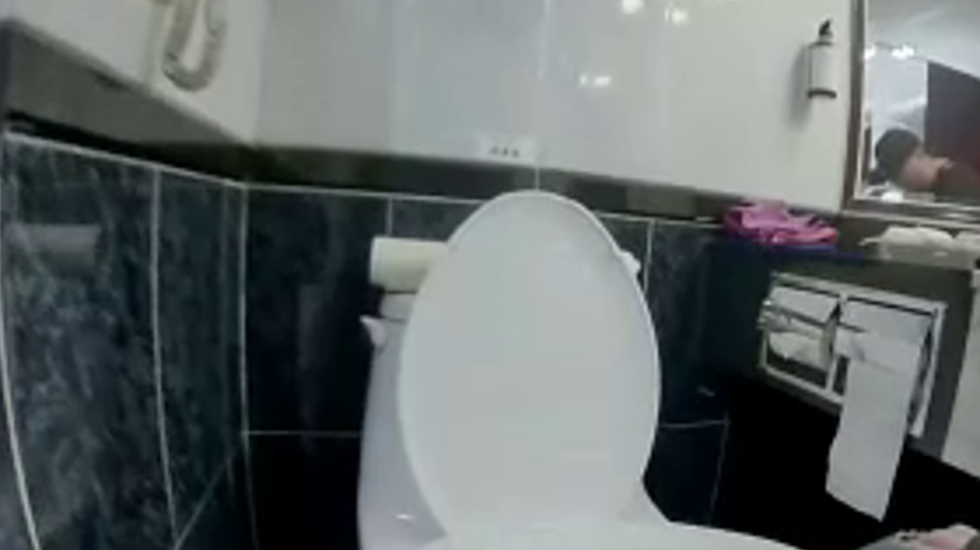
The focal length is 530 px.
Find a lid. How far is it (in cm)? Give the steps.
Pixel: (530, 362)
Edges: (399, 367), (654, 348)
Size in pixels = √((654 − 399)² + (367 − 348)²) = 256 px
Actual size ≈ 34.8 cm
Distance from the camera = focal length × actual size / size in pixels = 530 × 34.8 / 256 = 72.0 cm
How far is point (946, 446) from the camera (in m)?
0.522
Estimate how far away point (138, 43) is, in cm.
34.8
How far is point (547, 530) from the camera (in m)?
0.647
